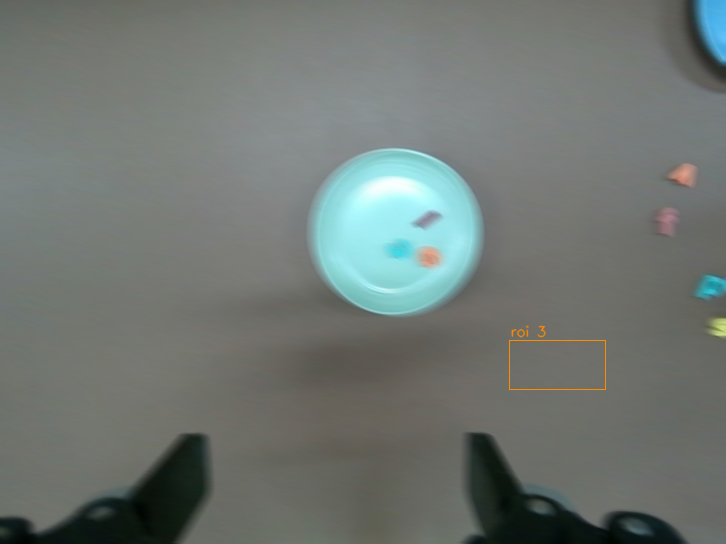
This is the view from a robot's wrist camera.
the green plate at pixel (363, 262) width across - 7.9 in
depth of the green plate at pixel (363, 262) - 21.6 in
